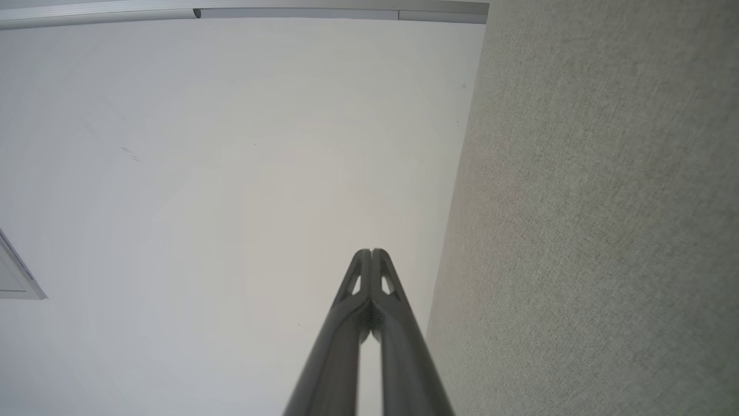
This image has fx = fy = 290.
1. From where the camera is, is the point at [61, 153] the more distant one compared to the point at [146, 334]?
No.
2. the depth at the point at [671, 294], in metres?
0.117
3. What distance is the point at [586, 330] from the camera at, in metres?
0.163
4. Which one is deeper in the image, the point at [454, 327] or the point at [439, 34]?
point at [439, 34]
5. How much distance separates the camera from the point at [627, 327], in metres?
0.137
